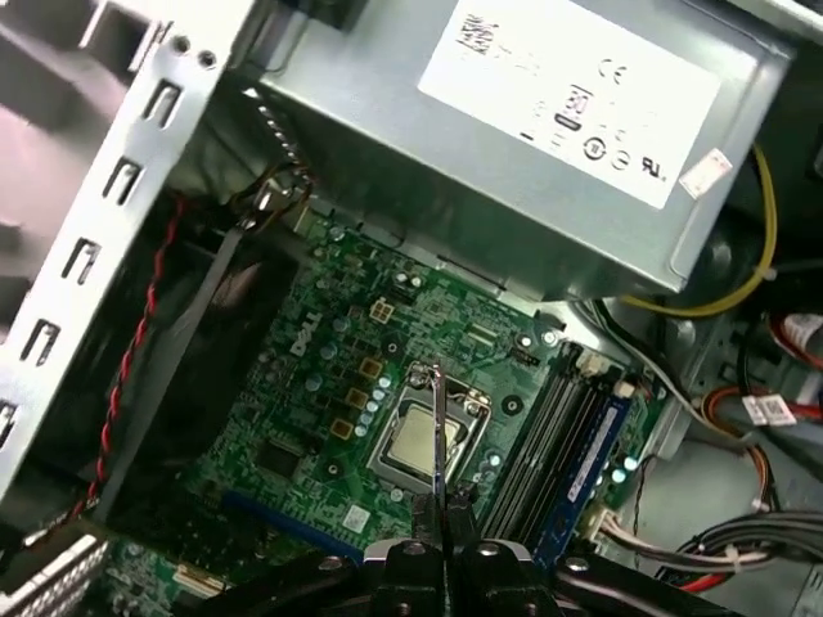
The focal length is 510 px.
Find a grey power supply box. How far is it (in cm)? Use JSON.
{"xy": [556, 144], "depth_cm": 14.5}
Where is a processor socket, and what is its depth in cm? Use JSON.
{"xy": [401, 459], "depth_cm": 28.0}
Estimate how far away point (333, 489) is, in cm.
28.3
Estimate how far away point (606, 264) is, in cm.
15.3
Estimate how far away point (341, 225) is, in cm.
28.4
